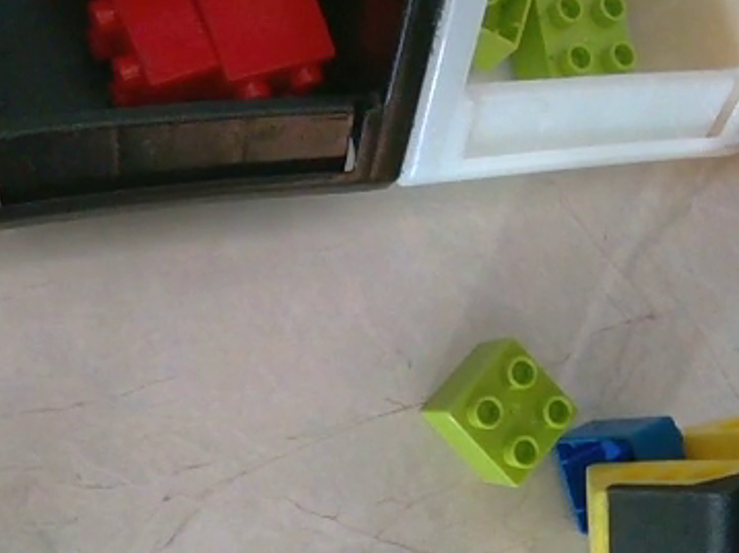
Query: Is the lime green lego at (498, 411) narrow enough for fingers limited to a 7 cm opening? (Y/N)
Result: Y
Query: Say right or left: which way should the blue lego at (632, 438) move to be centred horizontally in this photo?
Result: left
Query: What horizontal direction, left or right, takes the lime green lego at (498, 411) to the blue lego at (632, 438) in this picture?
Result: right
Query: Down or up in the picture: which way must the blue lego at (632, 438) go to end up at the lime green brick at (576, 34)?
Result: up
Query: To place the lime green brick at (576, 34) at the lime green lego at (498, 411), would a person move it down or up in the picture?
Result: down
